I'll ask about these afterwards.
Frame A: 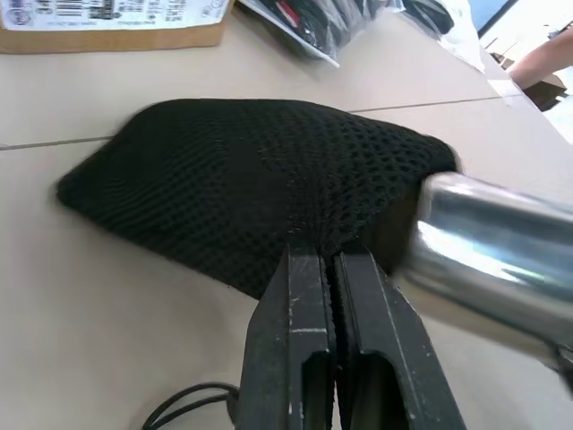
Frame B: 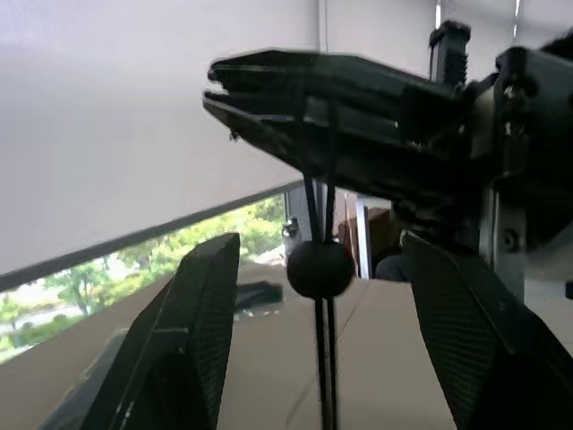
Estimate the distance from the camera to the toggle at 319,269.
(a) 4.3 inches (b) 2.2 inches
a
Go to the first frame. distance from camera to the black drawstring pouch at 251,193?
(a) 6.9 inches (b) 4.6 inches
b
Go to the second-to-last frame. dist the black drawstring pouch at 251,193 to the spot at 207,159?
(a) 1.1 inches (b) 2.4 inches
a
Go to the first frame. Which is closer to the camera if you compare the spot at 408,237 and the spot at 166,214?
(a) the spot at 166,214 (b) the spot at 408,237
b
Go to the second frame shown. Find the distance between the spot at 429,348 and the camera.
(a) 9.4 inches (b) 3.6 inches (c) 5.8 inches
b
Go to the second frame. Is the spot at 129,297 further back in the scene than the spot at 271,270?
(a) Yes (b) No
b
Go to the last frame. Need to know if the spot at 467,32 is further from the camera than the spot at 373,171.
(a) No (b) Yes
b
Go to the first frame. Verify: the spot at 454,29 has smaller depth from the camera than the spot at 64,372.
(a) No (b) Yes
a
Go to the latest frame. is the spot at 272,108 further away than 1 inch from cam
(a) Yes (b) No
a
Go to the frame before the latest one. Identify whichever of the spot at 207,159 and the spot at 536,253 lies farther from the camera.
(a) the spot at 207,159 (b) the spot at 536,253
a
